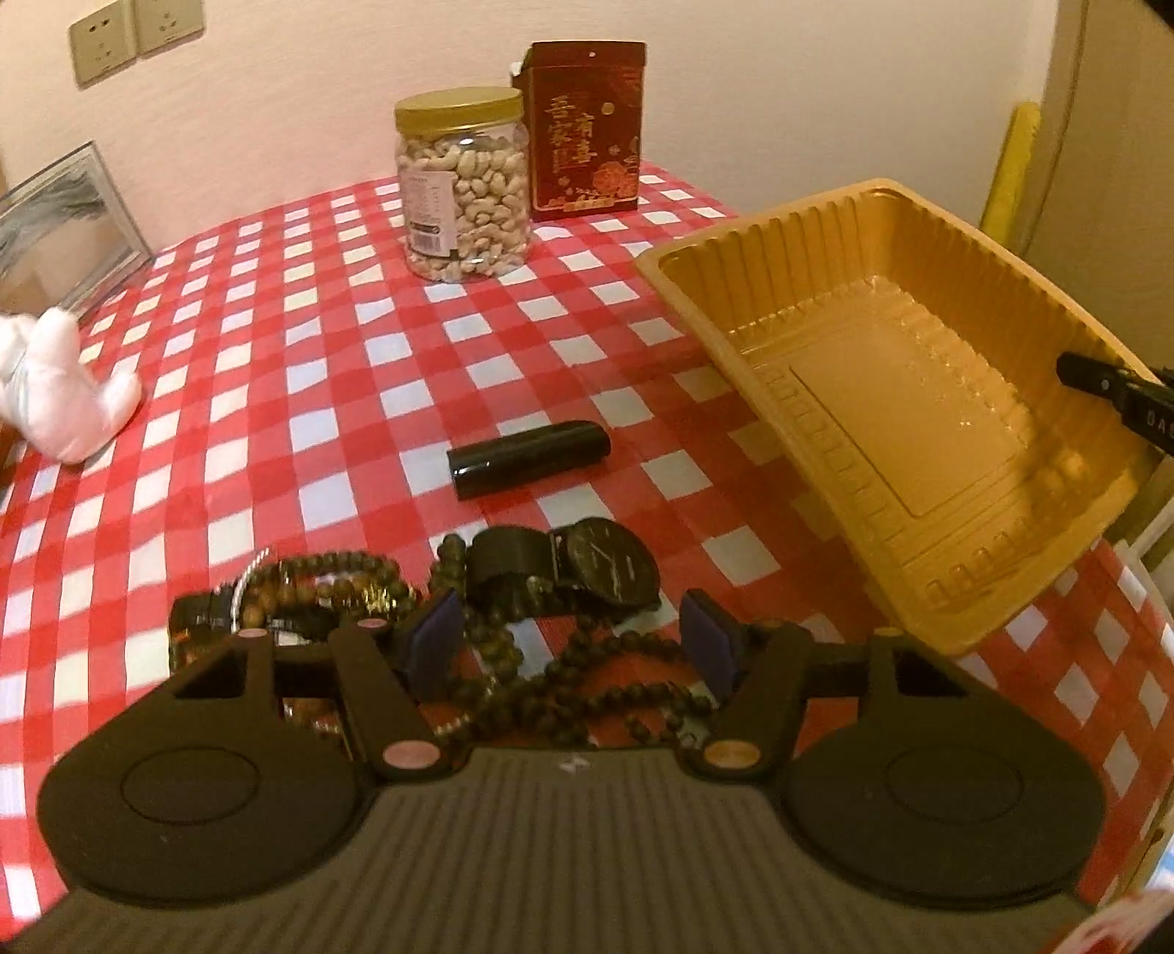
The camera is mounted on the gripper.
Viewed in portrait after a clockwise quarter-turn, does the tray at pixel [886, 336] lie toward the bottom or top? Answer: Bottom
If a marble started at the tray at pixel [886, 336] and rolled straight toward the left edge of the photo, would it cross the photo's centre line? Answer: Yes
